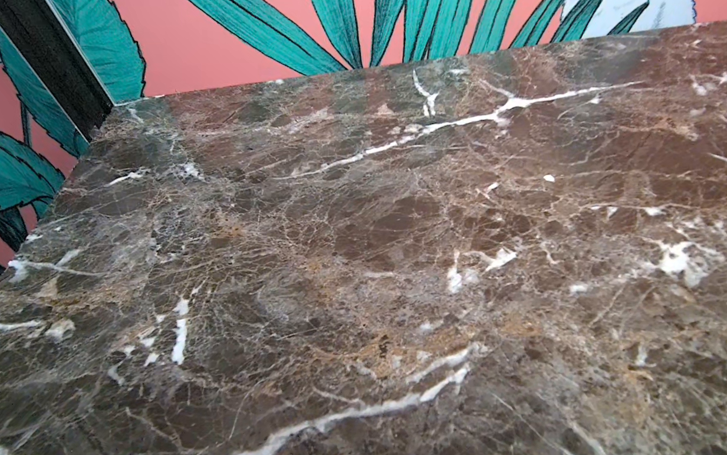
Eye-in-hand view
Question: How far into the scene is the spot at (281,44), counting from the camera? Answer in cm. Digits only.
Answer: 37.9

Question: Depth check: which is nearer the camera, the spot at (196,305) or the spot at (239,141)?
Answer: spot at (196,305)

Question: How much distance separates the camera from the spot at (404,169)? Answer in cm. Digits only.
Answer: 26.2

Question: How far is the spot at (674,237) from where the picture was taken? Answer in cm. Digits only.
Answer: 19.2

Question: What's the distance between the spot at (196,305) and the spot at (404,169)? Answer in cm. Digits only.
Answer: 14.4

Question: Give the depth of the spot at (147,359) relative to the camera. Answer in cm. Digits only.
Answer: 19.9

